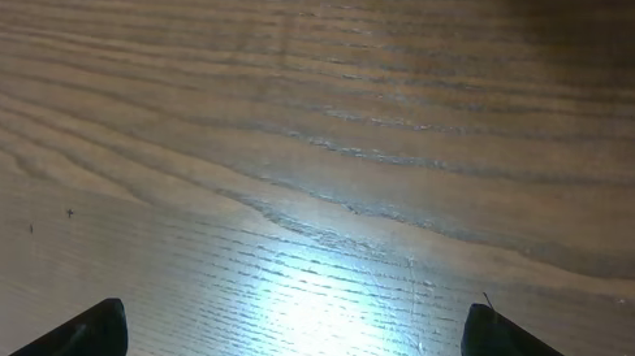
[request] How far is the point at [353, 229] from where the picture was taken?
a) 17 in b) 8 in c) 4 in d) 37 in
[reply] b)
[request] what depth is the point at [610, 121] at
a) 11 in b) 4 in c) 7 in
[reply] c)
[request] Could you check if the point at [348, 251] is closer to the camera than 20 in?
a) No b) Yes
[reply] b)
